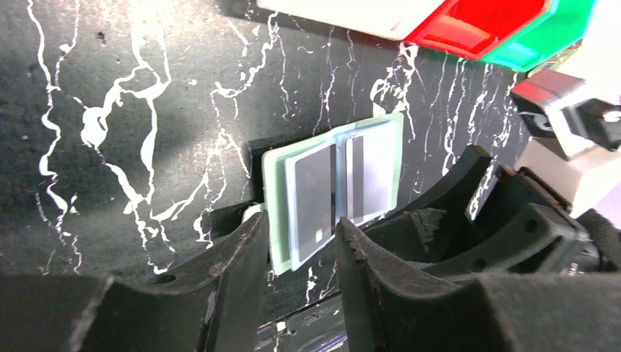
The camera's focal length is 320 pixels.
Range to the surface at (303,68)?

22.8 cm

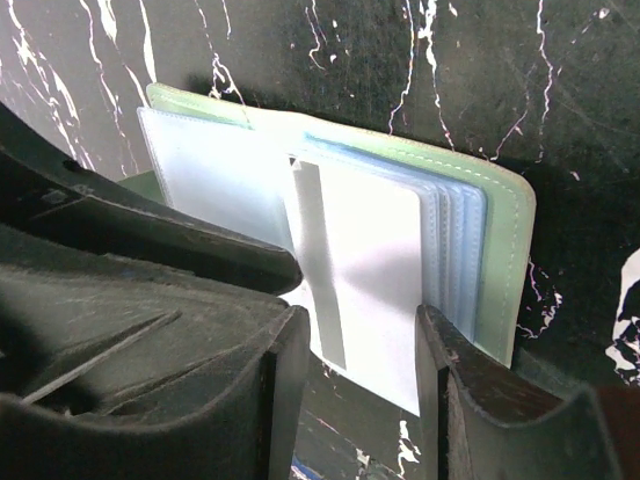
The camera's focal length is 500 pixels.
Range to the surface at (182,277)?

15.1 cm

